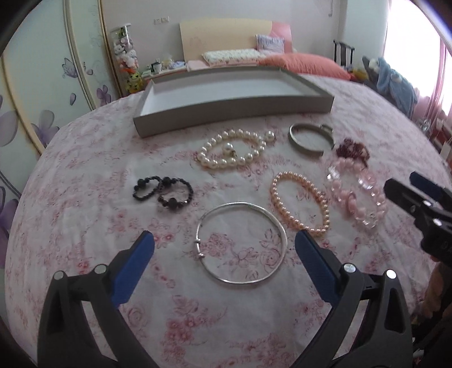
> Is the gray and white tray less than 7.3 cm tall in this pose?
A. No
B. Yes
B
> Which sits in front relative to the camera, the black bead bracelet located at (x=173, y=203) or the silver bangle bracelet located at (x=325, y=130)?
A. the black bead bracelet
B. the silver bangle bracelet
A
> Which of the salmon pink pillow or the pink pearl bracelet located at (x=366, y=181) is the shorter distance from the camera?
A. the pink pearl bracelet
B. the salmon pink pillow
A
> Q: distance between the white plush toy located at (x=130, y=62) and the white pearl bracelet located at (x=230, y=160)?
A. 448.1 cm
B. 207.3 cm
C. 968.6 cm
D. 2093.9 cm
B
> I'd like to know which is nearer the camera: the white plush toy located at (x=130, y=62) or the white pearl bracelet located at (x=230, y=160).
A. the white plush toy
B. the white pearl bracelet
B
